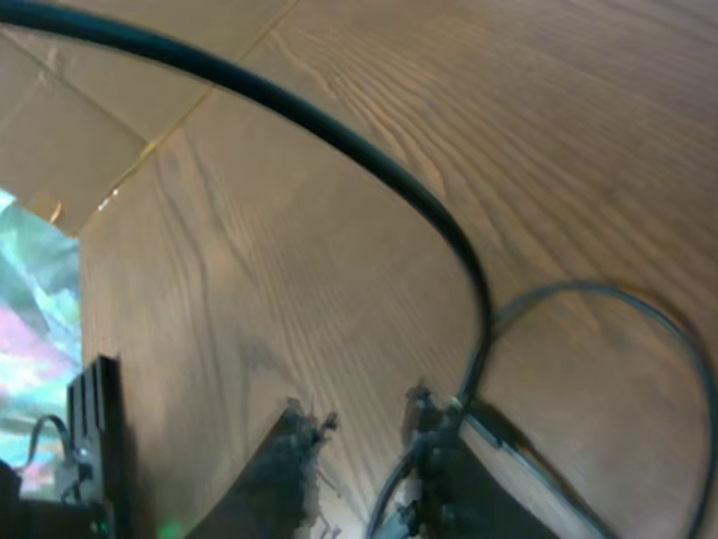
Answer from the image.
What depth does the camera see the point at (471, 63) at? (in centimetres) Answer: About 44 cm from the camera.
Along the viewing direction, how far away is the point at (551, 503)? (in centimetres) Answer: 25 cm or so.
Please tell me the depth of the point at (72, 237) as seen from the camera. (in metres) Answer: About 0.82 m from the camera.
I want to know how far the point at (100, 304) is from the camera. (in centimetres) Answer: It's 63 cm away.
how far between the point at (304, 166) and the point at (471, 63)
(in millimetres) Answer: It comes to 193 mm.
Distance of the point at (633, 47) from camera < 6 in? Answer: no
